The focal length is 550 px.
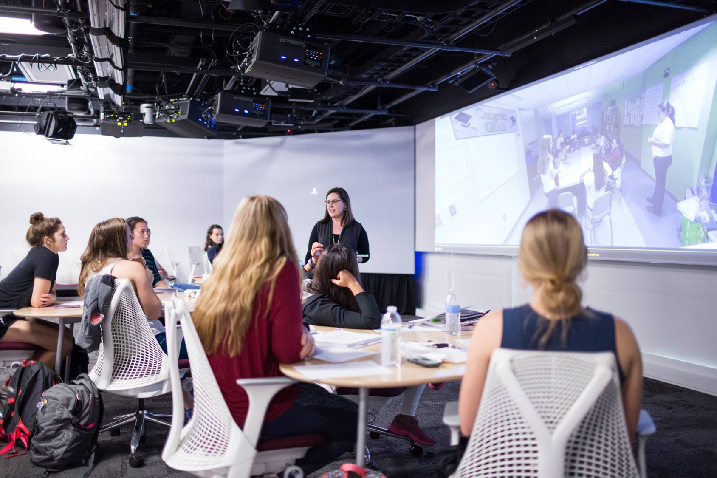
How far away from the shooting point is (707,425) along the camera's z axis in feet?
11.5

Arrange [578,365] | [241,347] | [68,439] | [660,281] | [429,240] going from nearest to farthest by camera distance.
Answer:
1. [578,365]
2. [241,347]
3. [68,439]
4. [660,281]
5. [429,240]

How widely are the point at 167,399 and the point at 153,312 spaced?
1.50 metres

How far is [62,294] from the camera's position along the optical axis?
800 cm

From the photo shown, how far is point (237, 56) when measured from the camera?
5.98m

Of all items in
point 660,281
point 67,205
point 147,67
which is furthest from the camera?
point 67,205

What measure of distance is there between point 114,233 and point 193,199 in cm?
730

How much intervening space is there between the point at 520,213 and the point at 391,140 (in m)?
3.03

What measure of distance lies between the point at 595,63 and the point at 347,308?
11.8ft

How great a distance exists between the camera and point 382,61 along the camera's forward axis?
6117 millimetres

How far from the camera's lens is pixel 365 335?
2.55 metres

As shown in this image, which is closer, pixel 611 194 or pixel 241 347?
pixel 241 347

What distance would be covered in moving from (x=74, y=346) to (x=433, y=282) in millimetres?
5203

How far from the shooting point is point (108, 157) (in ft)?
32.3

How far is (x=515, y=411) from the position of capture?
1.41 m

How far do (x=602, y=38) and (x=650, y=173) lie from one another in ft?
4.39

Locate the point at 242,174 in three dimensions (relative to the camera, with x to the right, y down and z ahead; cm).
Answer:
(-210, -117, 1007)

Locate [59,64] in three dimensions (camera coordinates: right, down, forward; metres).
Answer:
(-3.39, -1.97, 6.29)

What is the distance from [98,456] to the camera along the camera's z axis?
3.08 metres

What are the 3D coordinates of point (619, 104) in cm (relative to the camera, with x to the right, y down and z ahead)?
(221, -114, 471)

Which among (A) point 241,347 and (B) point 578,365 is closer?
(B) point 578,365

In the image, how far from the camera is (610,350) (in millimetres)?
1431

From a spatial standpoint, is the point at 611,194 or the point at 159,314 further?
the point at 611,194
